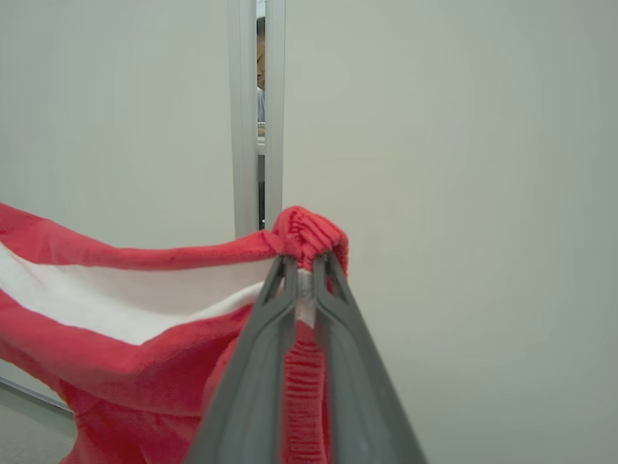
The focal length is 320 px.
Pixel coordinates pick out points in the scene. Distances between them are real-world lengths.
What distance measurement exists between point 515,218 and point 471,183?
72 mm

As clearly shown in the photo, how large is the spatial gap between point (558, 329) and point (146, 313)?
52.2 cm

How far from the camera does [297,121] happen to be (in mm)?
465

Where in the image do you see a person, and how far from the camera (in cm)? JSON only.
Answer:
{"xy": [261, 56], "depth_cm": 45.3}

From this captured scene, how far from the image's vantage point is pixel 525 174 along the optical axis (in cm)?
41.3

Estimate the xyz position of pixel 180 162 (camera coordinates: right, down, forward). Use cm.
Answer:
(-21.5, -11.6, 52.5)

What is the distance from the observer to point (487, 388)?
48.9 cm

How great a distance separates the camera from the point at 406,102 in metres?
0.425

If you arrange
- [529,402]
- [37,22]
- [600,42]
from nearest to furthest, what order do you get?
[600,42] → [529,402] → [37,22]

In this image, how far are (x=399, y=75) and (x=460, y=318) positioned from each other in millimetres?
349

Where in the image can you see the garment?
[91, 348]

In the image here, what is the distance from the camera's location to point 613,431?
1.512 feet

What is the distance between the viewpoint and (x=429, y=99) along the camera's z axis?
16.45 inches

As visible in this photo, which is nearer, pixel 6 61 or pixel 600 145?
pixel 600 145

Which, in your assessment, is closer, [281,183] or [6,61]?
[281,183]

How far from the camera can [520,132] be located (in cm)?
40.3

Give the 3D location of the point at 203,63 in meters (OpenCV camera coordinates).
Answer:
(-0.160, -0.256, 0.474)

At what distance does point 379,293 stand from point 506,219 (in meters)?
0.199

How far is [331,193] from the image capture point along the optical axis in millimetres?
476
